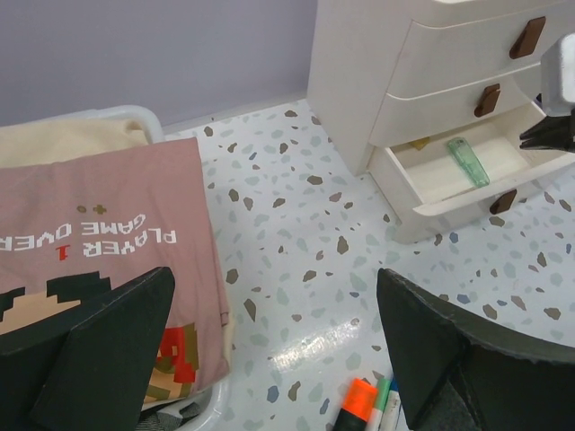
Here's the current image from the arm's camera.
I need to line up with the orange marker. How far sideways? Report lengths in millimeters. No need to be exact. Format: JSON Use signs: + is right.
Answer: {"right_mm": 67}
